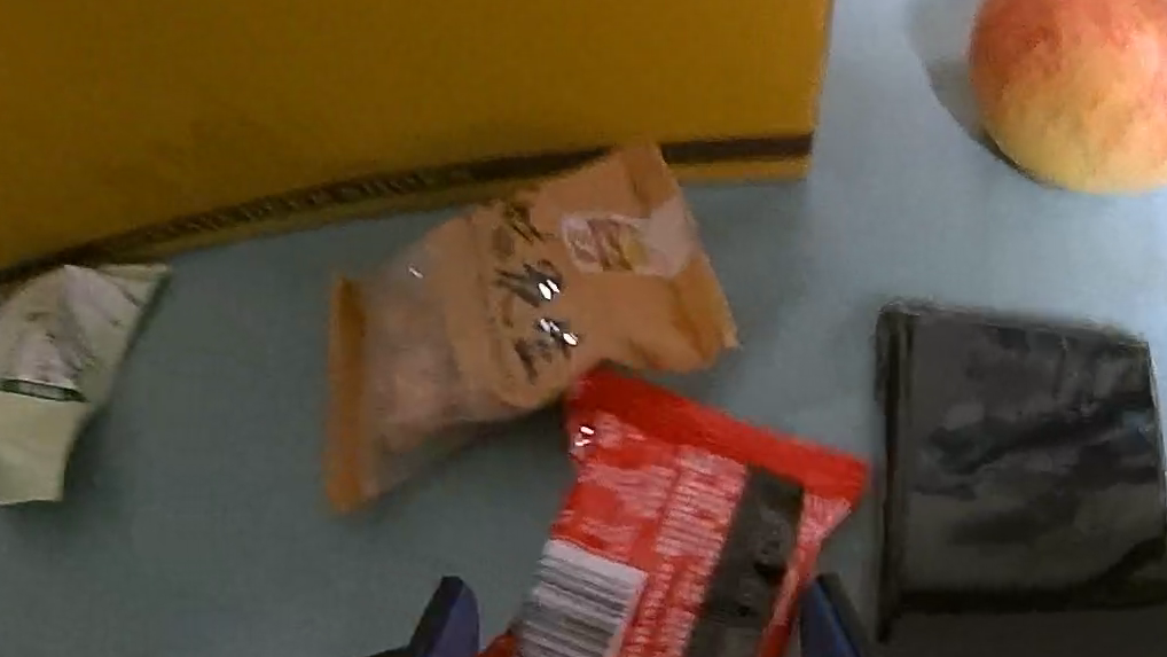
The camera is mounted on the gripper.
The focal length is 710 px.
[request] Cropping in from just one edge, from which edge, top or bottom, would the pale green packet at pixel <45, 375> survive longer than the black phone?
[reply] Bottom
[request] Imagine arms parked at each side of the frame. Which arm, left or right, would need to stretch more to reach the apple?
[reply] Left
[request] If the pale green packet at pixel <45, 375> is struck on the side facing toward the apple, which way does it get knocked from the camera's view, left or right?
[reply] Left
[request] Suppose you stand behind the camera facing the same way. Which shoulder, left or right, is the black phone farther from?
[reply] Left
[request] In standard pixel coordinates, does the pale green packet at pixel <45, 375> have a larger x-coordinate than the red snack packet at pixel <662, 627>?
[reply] No
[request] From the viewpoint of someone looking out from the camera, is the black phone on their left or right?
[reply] Right
